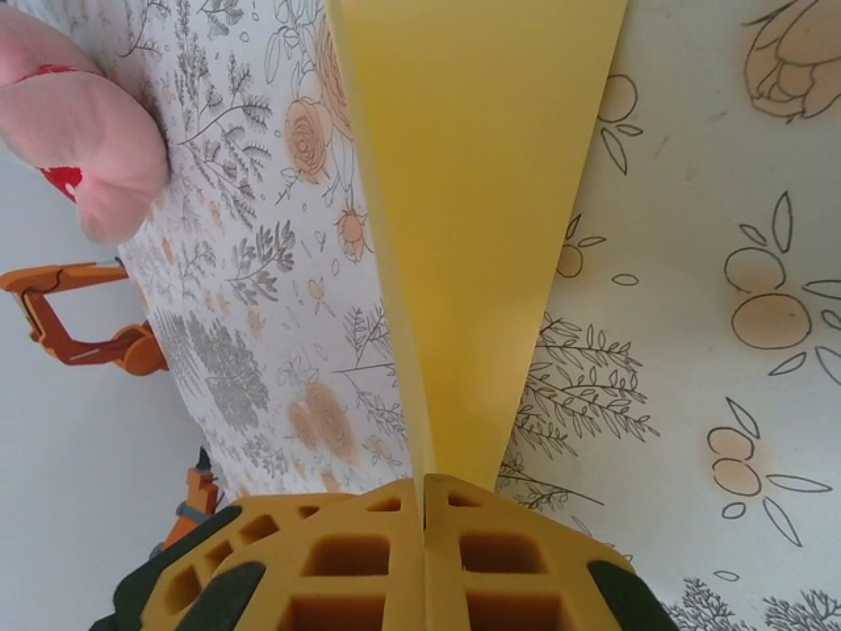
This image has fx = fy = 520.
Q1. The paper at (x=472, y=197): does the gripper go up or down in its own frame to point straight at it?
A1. up

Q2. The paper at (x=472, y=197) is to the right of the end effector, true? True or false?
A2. True.

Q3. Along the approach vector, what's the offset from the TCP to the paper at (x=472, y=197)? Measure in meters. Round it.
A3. 0.06

